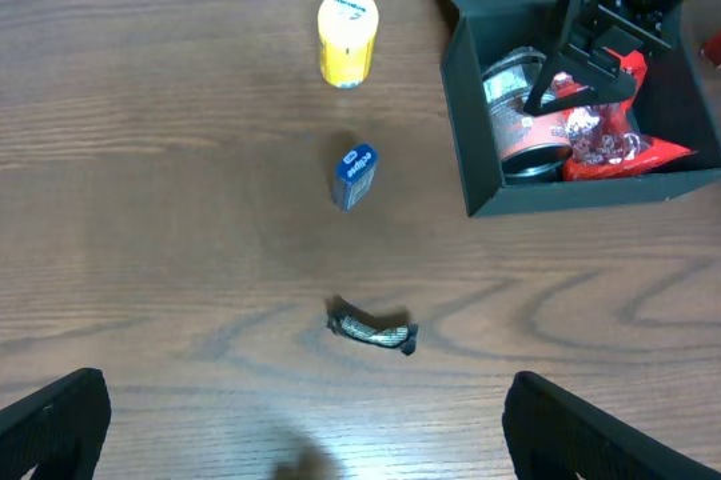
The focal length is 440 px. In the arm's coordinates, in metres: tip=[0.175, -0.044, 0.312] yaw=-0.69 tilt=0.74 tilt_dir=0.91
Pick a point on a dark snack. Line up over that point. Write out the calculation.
Dark snack: at (389, 331)
Going straight down, the gripper lands at: (309, 372)
Offset right in the picture ~ 0.071 m
Offset up in the picture ~ 0.037 m
Picture right, in the arm's axes = (cos(yaw), sin(yaw)) = (cos(-0.69), sin(-0.69)) = (0.771, -0.637)
Picture up, in the arm's axes = (-sin(yaw), cos(yaw)) = (0.637, 0.771)
Move = offset right * picture right + offset up * picture up = 0.071 * (0.771, -0.637) + 0.037 * (0.637, 0.771) = (0.078, -0.017) m
Goal = tip + move = (0.175, -0.044) + (0.078, -0.017) = (0.253, -0.061) m
Length of the move = sqrt(0.078**2 + (-0.017)**2) = 0.080 m
Already lined up (within 0.02 m)? 0.080 >= 0.02, so no
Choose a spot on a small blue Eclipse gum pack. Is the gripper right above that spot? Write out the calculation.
Small blue Eclipse gum pack: at (357, 166)
Going straight down, the gripper lands at: (309, 372)
Offset right in the picture ~ 0.041 m
Offset up in the picture ~ 0.173 m
Picture right, in the arm's axes = (cos(yaw), sin(yaw)) = (cos(-0.69), sin(-0.69)) = (0.771, -0.637)
Picture up, in the arm's axes = (-sin(yaw), cos(yaw)) = (0.637, 0.771)
Move = offset right * picture right + offset up * picture up = 0.041 * (0.771, -0.637) + 0.173 * (0.637, 0.771) = (0.142, 0.107) m
Goal = tip + move = (0.175, -0.044) + (0.142, 0.107) = (0.317, 0.063) m
Length of the move = sqrt(0.142**2 + 0.107**2) = 0.178 m
Lined up (within 0.02 m)? 0.178 >= 0.02, so no
